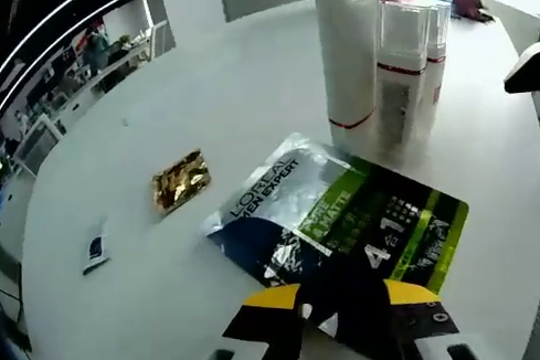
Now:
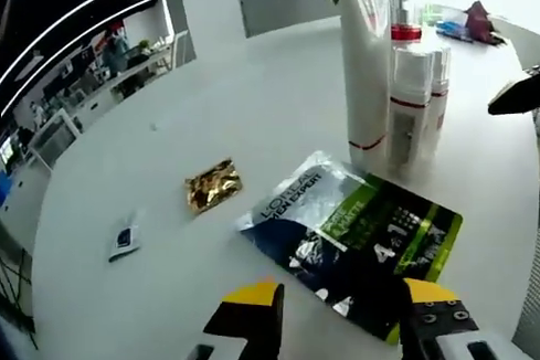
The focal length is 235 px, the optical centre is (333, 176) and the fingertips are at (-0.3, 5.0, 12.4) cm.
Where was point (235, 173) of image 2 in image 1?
[204, 166]
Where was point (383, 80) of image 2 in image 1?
[368, 44]
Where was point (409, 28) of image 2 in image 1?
out of view
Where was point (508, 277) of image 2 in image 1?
[520, 275]
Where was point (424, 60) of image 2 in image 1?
[418, 17]
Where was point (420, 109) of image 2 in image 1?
[415, 77]
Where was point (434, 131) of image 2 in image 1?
[430, 106]
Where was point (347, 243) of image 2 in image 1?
[331, 245]
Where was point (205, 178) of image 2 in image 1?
[173, 173]
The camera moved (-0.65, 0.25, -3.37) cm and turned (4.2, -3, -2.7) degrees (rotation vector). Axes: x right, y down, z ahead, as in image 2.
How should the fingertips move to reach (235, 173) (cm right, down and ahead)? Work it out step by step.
In image 1: (204, 166)
Lens distortion: too large to triangulate
Depth by eye ≈ 23.8 cm
Right of the camera ≈ -10.5 cm
Down from the camera ≈ -0.3 cm
Offset = (right, down, depth) - fingertips = (-10.5, -0.3, 23.8) - (-0.3, 5.0, 12.4) = (-10.2, -5.3, 11.4) cm
Is that point where the fingertips would close? no
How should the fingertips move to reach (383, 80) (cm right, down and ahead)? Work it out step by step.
In image 1: (368, 44)
Lens distortion: too large to triangulate
Depth by eye ≈ 16.1 cm
Right of the camera ≈ 3.8 cm
Down from the camera ≈ -7.2 cm
Offset = (right, down, depth) - fingertips = (3.8, -7.2, 16.1) - (-0.3, 5.0, 12.4) = (4.1, -12.2, 3.7) cm
Is that point where the fingertips would close? no
